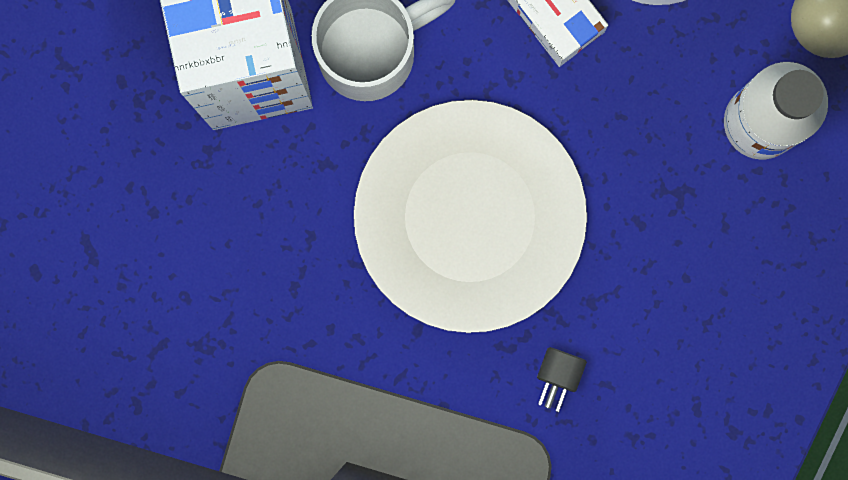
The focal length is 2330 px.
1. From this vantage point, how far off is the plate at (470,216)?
Measured from the camera, the plate at (470,216) is 1.62 m away.
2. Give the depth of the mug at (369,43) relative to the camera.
The mug at (369,43) lies at roughly 1.62 m from the camera.
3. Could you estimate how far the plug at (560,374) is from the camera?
The plug at (560,374) lies at roughly 1.59 m from the camera.
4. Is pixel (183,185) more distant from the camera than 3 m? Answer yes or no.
no
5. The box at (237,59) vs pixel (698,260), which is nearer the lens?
When the box at (237,59) and pixel (698,260) are compared by distance to the camera, the closer is the box at (237,59).
